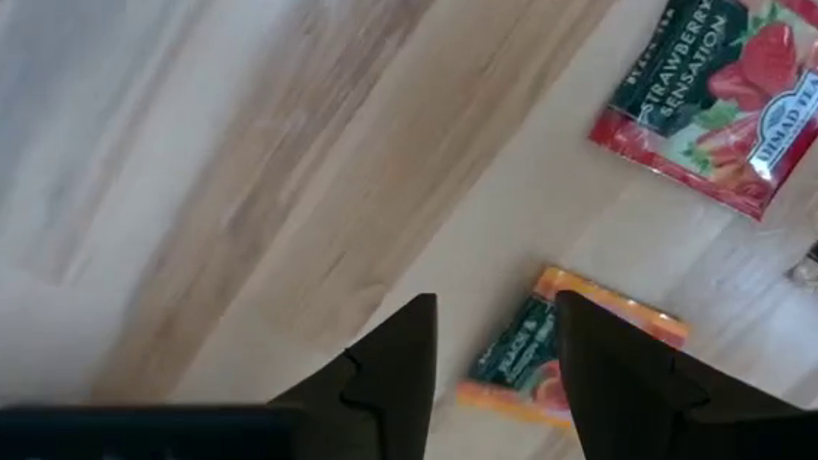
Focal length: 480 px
how far is the red strawberry packet at (735,90) away from the gripper tips
In millimetres, please. Number only.
=> 111
TCP to the orange packet at (521,352), side/vertical/depth components? In millimetres, please. Number only. Use signs: + is right and up and forward.
=> [15, -53, 64]
